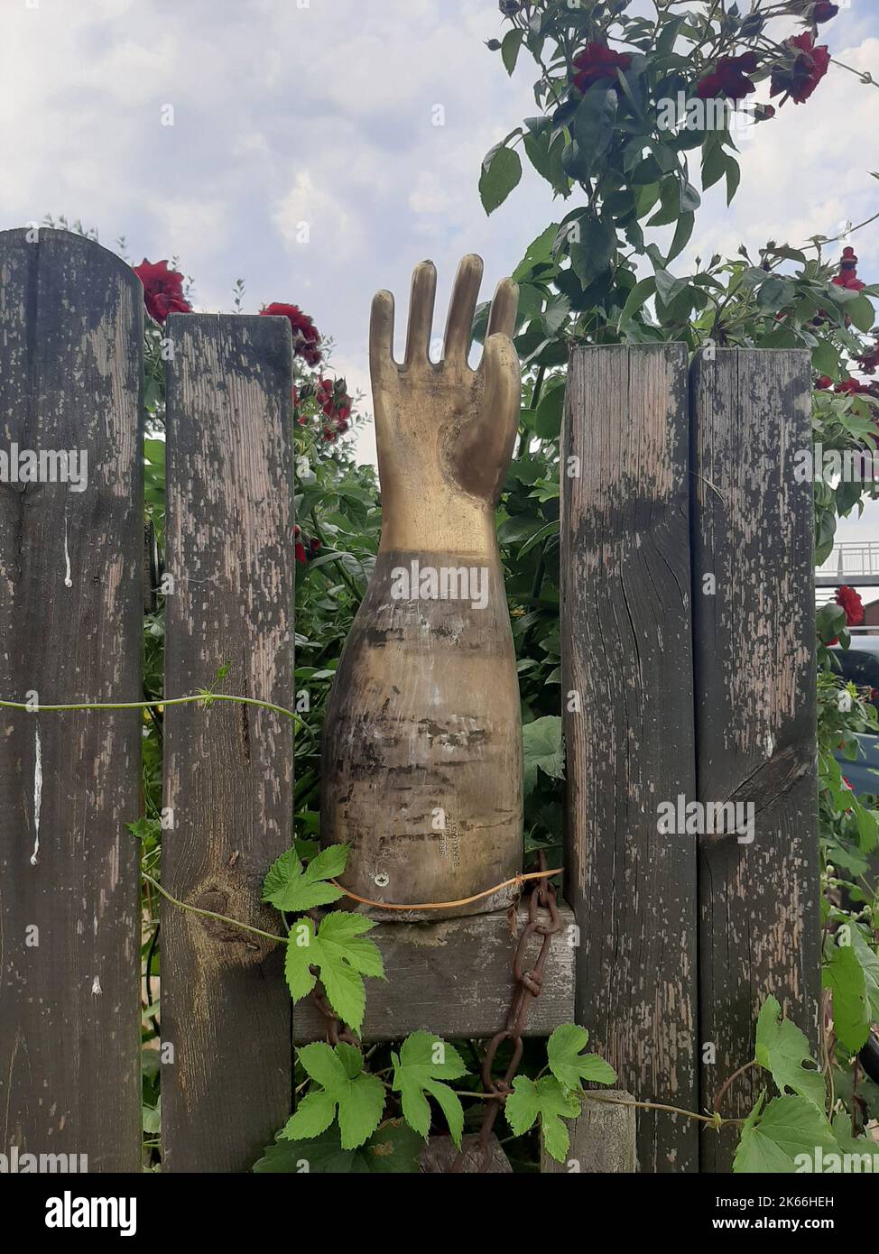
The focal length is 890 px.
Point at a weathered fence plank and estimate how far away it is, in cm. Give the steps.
Pixel: (225, 742)
Edges: (218, 1167), (231, 321)
Size in the image = sqrt((231 - 218)^2 + (1167 - 321)^2) = 846 px
Actual size: about 63.7 cm
Distance from the camera = focal length * actual size / size in the image = 890 * 63.7 / 846 = 67.0 cm
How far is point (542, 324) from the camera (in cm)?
85.8
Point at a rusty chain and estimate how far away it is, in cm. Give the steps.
Pixel: (517, 1009)
Edges: (479, 1170), (541, 852)
Size in the image = sqrt((541 - 479)^2 + (1170 - 852)^2) = 324 px
Actual size: about 23.7 cm
Distance from the camera = focal length * actual size / size in the image = 890 * 23.7 / 324 = 65.1 cm
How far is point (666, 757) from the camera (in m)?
0.700
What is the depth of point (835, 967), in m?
0.751
